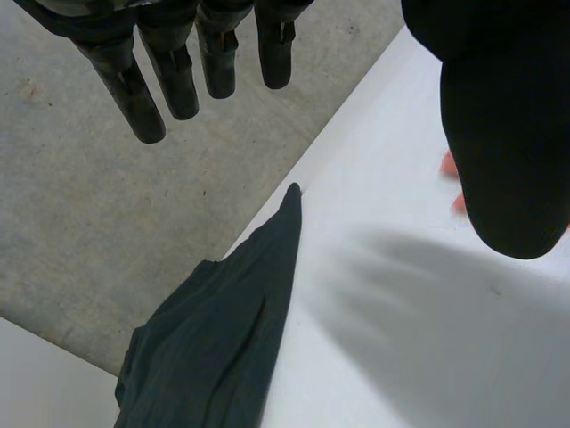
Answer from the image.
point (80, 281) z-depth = 60cm
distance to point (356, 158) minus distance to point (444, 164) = 16cm
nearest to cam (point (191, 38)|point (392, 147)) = point (392, 147)
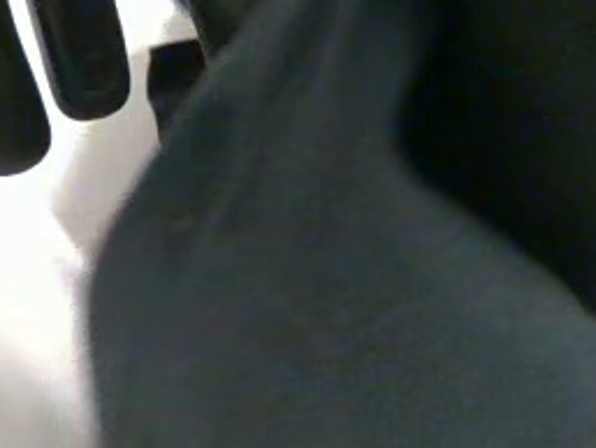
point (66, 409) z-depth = 17cm
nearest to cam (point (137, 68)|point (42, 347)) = point (42, 347)
